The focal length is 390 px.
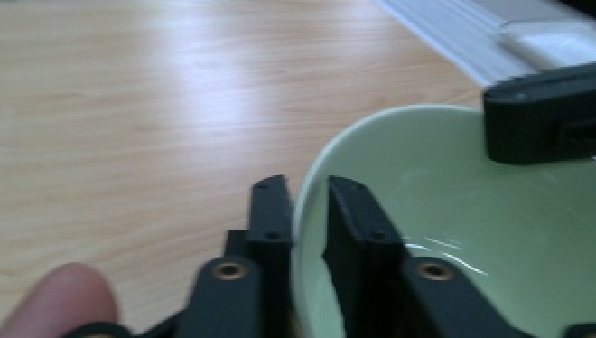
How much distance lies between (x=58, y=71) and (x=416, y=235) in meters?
0.310

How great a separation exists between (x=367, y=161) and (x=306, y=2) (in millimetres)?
422

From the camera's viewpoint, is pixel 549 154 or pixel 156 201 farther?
pixel 156 201

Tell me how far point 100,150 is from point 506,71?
40.9cm

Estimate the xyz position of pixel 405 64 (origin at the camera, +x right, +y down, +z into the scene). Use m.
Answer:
(0.110, -0.108, 0.417)

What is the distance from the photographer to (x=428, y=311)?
0.195 ft

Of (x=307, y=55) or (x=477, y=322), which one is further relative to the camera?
(x=307, y=55)

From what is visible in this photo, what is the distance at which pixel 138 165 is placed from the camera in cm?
25.4

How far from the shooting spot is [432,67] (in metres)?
0.421

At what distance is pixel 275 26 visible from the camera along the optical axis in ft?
1.445

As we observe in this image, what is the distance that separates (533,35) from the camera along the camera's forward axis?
1.690 feet

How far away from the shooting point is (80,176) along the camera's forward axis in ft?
0.786

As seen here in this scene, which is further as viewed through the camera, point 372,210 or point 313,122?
point 313,122

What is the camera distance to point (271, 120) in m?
0.313

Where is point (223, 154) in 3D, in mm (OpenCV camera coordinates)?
(-53, -10, 275)

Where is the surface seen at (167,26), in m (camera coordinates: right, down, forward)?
(-0.136, -0.147, 0.404)

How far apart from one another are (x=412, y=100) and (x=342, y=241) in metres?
0.309

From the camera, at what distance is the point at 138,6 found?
43.0cm

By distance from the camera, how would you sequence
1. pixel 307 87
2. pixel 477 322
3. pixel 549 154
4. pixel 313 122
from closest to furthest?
pixel 477 322, pixel 549 154, pixel 313 122, pixel 307 87

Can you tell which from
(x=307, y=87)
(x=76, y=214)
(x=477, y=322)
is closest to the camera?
(x=477, y=322)

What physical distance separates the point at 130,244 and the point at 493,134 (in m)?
0.182

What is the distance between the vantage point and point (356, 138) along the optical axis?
0.122 meters

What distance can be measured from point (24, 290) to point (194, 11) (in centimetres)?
35.0
